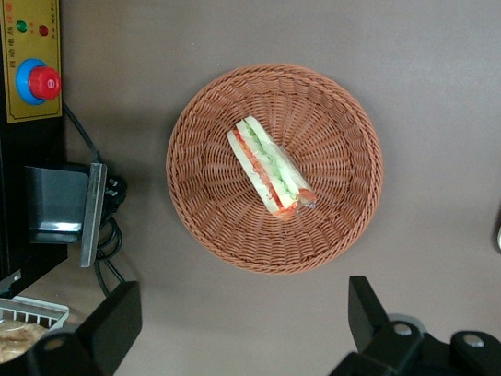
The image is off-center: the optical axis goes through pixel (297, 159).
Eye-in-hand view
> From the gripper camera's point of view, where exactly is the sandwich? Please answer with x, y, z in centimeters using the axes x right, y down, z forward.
(-3.2, 0.8, 43.6)
